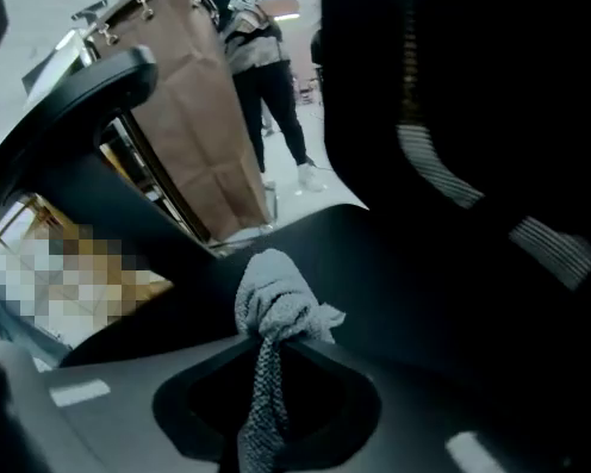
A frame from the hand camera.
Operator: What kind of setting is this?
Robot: An indoor room with a pale floor
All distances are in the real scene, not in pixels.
Operator: Based on this photo, what's the distance between the point at 151,148 and the point at 159,180? Answer in a sentence.
Robot: Going straight from the point at 151,148 to the point at 159,180 covers 111 mm.
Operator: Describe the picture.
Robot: A grey cloth is knotted through an opening in a dark chair-like object, with a large brown bag or sheet hanging from clips and a person in dark trousers standing behind.
Operator: Based on this photo, what's the distance between the point at 155,118 and the point at 310,316? Answer in a sentence.
Robot: Taking depth into account, the point at 155,118 and the point at 310,316 are 629 mm apart.
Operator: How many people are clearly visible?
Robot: One, partly visible
Operator: The grey cloth at 275,294 is how far from the camera? Answer in a sentence.
Robot: The grey cloth at 275,294 has a depth from the camera of 107 mm.
Operator: Not the pixel distance, the real one: how far is the grey cloth at 275,294 from the point at 204,161? Answer in a sentence.
Robot: Measured in 3D, the distance from the grey cloth at 275,294 to the point at 204,161 is 598 mm.
